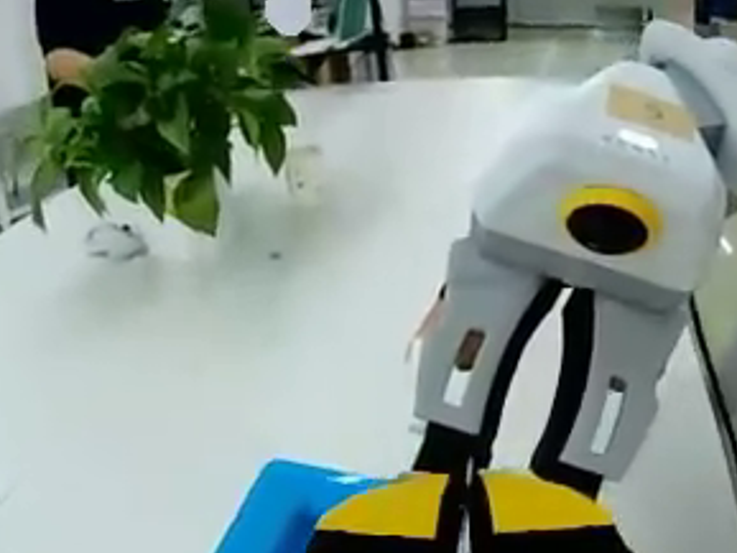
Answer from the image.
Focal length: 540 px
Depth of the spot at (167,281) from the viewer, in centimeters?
It's about 67.2 centimeters away.
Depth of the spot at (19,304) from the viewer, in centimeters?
It's about 66.7 centimeters away.
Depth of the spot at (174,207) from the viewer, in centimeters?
It's about 59.7 centimeters away.
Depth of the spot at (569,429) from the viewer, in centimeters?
It's about 15.5 centimeters away.
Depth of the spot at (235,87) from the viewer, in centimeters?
It's about 57.3 centimeters away.
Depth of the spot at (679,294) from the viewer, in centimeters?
It's about 14.5 centimeters away.
